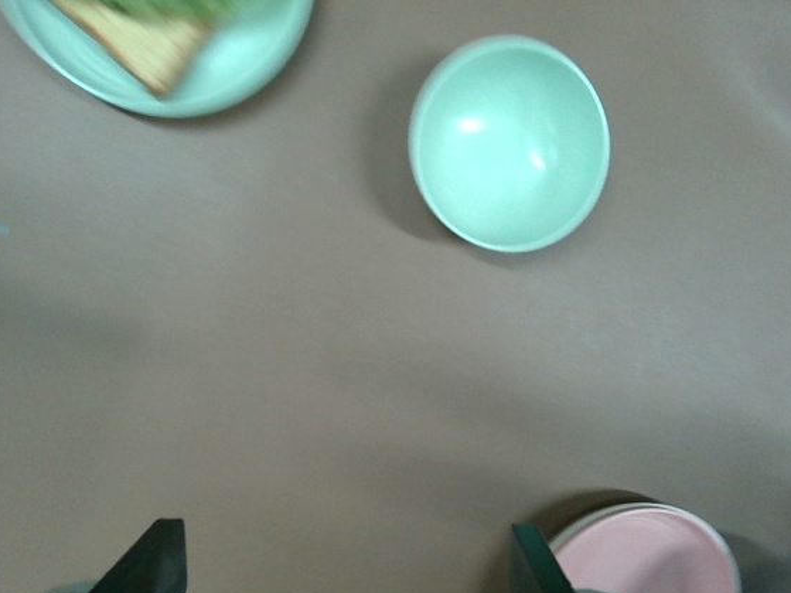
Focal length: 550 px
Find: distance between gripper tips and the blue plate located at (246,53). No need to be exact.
34 centimeters
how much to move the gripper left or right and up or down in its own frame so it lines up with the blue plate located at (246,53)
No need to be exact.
left: 8 centimeters, then up: 24 centimeters
